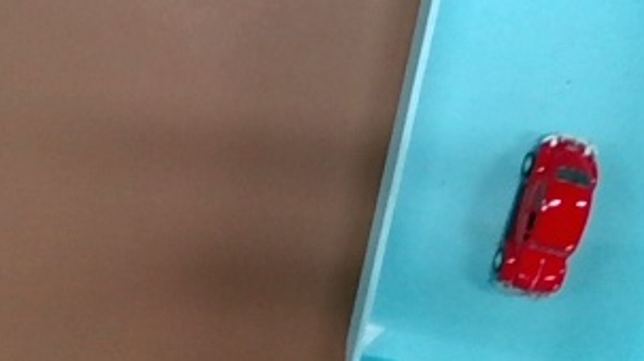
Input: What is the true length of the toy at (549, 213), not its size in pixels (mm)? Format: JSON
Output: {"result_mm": 108}
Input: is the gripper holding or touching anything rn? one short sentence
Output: No gripper is visible in the photo, and nothing is seen being held.
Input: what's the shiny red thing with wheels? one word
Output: Car
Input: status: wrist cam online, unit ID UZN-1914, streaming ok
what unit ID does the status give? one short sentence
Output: The unit ID is UZN-1914.
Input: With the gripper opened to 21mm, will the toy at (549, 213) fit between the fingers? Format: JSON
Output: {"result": false}
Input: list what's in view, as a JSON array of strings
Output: ["red toy car", "light blue bin", "brown surface"]
